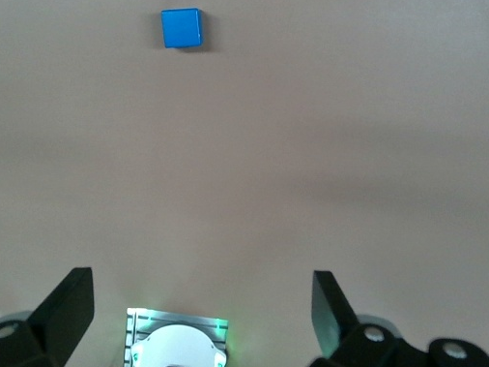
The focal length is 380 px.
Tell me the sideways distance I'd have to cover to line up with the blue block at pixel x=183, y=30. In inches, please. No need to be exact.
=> 2 inches to the left.
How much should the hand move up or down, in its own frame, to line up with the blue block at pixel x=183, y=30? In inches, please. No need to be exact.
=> 7 inches up.
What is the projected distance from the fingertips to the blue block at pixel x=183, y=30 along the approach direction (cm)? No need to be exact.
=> 37 centimeters.
